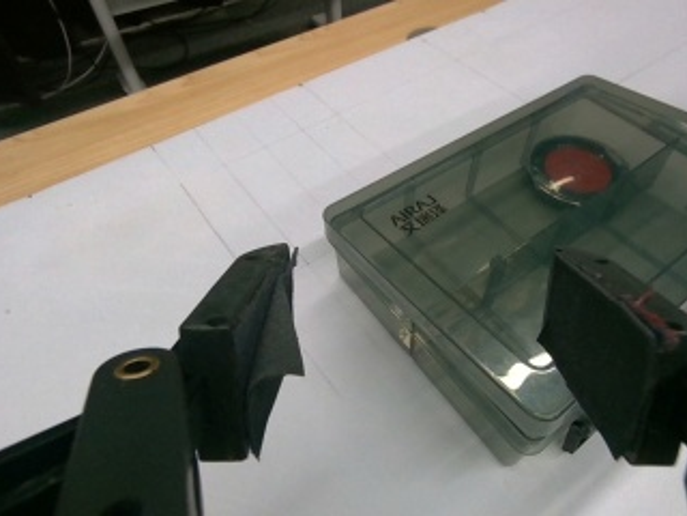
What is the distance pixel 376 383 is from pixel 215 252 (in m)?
0.119

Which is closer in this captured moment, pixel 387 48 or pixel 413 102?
pixel 413 102

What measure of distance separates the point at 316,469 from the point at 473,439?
0.222ft

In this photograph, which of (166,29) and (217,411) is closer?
(217,411)

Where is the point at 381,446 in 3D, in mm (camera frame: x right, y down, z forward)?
(16, 80, 198)

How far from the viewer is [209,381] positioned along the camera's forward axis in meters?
0.074

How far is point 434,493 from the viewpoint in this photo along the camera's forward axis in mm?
185

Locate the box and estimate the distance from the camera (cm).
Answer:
(518, 203), 27.3 cm

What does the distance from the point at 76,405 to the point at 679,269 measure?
0.266 m

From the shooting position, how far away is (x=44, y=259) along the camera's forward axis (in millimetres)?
272

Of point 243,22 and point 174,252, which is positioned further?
point 243,22

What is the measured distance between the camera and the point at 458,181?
26.0cm

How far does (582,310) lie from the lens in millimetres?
83

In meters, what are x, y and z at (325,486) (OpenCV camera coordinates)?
(-0.007, 0.093, 0.190)

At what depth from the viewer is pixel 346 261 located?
21.7 cm

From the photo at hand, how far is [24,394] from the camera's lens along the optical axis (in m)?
0.223

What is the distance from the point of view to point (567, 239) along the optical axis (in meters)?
0.245

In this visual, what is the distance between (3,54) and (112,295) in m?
1.376
